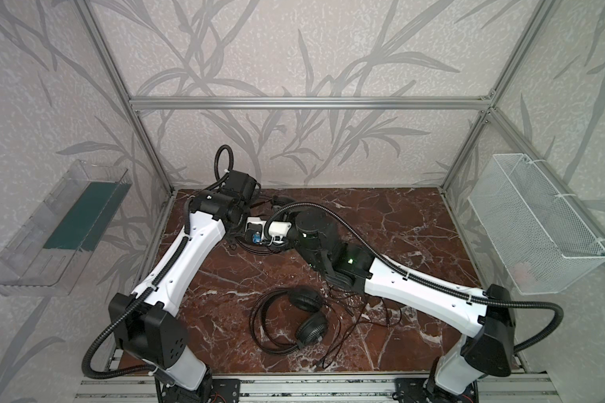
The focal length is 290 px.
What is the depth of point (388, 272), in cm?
49.8
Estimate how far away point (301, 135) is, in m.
1.093
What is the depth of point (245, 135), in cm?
108.3
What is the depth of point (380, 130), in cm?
107.6
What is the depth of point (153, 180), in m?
1.153
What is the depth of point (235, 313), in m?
0.896
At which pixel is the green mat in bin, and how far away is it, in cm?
(96, 206), 67.8 cm
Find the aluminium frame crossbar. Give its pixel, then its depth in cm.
(138, 104), 95.6 cm
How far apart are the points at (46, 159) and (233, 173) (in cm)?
44.1
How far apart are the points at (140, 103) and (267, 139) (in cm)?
43.8
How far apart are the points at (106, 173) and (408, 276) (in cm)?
89.1
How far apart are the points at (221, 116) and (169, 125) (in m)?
0.199
